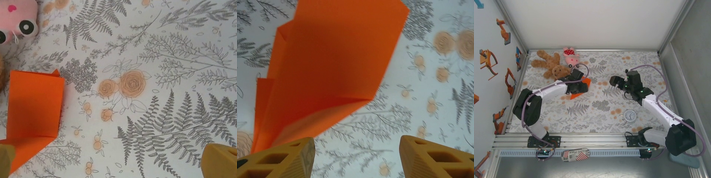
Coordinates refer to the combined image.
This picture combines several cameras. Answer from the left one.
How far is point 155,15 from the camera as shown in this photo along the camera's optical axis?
297 millimetres

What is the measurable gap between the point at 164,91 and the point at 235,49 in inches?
3.61

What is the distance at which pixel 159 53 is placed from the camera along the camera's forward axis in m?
0.280

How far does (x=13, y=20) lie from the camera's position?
1.278 feet

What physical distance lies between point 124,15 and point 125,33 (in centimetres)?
3.2

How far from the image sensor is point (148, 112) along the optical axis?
26.8 cm

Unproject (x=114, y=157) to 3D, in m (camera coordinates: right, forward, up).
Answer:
(-0.006, 0.275, -0.090)

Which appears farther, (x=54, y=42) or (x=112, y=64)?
(x=54, y=42)

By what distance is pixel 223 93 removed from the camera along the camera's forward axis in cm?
23.3

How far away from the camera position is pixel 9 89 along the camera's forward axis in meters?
0.309

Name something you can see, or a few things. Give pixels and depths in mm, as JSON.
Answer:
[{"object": "paper plane", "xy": [33, 106], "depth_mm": 319}]

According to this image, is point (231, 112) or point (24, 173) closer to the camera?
point (231, 112)

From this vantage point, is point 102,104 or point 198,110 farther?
point 102,104

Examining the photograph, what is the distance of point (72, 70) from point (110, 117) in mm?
115

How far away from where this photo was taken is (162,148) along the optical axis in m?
0.249

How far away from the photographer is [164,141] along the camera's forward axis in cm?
24.9

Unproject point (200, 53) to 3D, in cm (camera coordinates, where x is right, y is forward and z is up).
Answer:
(9.9, 25.4, 4.4)

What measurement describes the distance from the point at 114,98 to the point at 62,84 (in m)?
0.090
